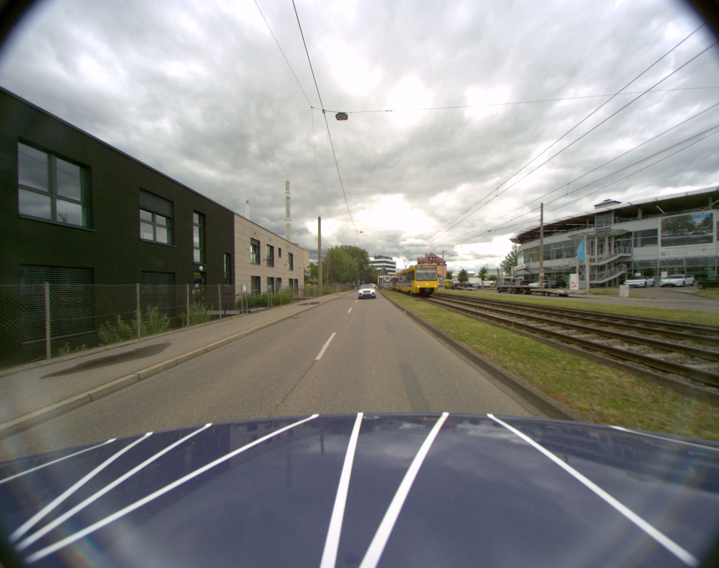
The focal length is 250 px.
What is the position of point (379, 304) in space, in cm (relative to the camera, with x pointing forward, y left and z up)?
(2062, -151, -141)

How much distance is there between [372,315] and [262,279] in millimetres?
15471

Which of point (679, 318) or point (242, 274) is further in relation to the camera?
point (242, 274)

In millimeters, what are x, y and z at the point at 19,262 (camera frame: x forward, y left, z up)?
(7574, 10234, 729)

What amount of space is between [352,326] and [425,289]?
17.9 meters

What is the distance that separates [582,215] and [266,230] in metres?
49.8

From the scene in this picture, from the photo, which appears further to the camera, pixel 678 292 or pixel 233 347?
pixel 678 292

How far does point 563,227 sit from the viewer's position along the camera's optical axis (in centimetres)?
5228

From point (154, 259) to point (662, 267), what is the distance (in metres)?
56.5

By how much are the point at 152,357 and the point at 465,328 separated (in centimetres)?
891

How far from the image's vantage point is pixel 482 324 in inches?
363

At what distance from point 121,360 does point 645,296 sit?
3891 cm

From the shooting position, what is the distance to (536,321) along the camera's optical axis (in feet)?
31.9

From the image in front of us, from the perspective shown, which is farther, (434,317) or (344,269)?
(344,269)

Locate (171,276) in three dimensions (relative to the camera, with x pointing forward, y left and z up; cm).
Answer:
(1354, 1019, 58)

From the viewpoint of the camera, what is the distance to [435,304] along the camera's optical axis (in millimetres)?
19359

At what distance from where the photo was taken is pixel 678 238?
3377 centimetres

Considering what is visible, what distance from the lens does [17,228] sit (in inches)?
296

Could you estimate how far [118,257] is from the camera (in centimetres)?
1052

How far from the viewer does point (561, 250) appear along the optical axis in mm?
50952

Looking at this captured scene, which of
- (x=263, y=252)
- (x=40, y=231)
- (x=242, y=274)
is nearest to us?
(x=40, y=231)

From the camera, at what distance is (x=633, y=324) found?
9140 millimetres

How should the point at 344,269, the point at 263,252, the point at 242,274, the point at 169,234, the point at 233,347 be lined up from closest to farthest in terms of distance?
the point at 233,347 → the point at 169,234 → the point at 242,274 → the point at 263,252 → the point at 344,269
